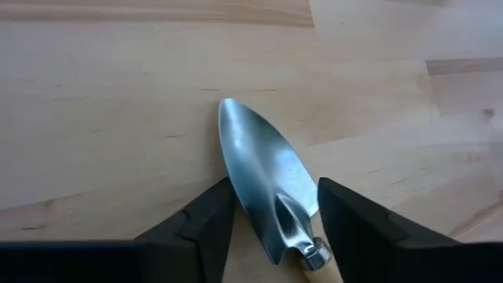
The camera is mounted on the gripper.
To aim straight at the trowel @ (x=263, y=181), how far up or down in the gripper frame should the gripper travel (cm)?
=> 1.0 up
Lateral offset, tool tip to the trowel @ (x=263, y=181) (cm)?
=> 0.6 to the left
